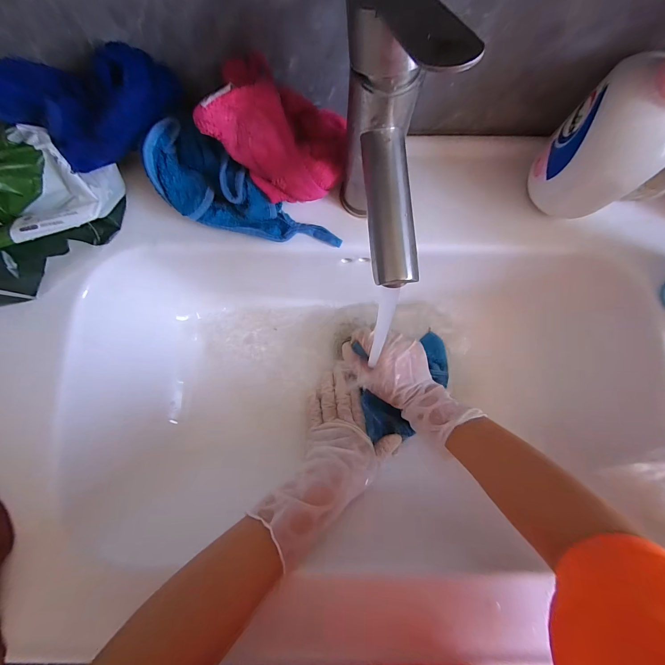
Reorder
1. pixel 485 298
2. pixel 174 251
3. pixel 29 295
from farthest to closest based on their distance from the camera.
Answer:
1. pixel 485 298
2. pixel 174 251
3. pixel 29 295

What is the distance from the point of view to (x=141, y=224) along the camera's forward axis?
33.1 cm

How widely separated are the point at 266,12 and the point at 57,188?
0.22 m

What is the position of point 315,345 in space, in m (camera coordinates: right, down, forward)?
(-0.025, 0.019, 0.446)

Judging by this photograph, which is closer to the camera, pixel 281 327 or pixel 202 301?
pixel 202 301

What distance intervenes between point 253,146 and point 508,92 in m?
0.23

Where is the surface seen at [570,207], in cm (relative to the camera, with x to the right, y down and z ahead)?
(20.7, -10.9, 27.1)

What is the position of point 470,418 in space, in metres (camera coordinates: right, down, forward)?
(0.144, 0.089, 0.323)

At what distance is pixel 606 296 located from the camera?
317 mm

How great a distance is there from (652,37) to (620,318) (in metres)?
0.23

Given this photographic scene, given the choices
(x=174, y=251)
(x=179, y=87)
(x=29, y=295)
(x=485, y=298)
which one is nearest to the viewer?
(x=179, y=87)

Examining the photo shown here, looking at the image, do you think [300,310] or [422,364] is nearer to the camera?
[422,364]

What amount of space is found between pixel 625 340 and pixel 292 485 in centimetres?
36.0

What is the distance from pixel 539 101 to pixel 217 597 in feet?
1.57

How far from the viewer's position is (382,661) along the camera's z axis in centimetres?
26.2

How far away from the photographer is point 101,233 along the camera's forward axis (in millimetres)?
308

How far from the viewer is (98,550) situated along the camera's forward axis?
12.13 inches

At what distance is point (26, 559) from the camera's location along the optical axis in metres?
0.27

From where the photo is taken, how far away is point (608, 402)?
1.050 ft

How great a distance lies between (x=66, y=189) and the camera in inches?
10.52

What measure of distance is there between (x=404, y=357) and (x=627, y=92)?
28.1 centimetres

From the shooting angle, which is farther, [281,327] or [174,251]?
[281,327]

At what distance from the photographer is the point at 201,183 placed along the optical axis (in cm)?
28.3
